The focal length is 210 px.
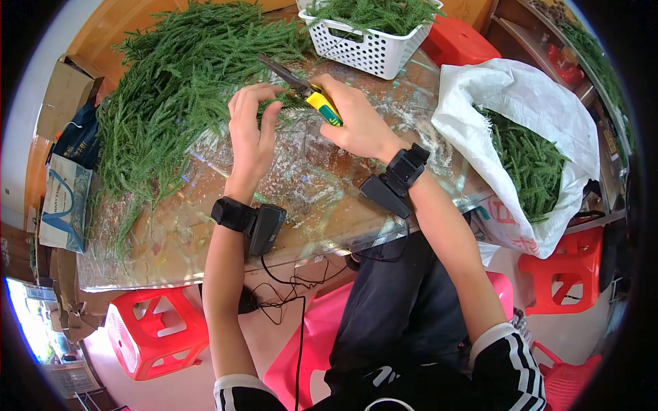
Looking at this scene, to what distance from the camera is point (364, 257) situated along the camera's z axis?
1.437 ft

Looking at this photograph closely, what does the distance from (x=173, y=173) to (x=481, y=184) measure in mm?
568

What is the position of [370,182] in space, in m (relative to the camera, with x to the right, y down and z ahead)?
(0.062, -0.025, 0.252)

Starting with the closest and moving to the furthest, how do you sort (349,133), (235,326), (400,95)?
(349,133) → (235,326) → (400,95)

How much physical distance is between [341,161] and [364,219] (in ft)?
0.296

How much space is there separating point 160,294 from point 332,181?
0.888 m

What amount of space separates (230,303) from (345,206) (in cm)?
21.0

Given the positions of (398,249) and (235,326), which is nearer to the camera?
(235,326)

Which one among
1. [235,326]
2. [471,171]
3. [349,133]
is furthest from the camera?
[471,171]

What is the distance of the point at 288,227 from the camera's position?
295 millimetres

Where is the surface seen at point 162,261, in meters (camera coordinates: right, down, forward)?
(-0.308, 0.116, 0.312)

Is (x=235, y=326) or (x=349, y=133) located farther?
(x=235, y=326)

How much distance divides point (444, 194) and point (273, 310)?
775mm

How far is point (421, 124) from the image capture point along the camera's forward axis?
299mm

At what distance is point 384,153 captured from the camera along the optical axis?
8.71 inches

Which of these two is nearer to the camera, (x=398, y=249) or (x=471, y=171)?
(x=471, y=171)

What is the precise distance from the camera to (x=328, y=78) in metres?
0.200

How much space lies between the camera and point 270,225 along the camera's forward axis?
25.8 centimetres

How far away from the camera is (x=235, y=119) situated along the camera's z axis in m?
0.203

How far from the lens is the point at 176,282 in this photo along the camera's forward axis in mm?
304

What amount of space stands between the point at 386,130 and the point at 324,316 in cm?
43.6

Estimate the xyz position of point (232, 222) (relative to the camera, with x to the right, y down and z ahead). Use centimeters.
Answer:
(-10.8, 2.5, 24.4)

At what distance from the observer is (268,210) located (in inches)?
10.07
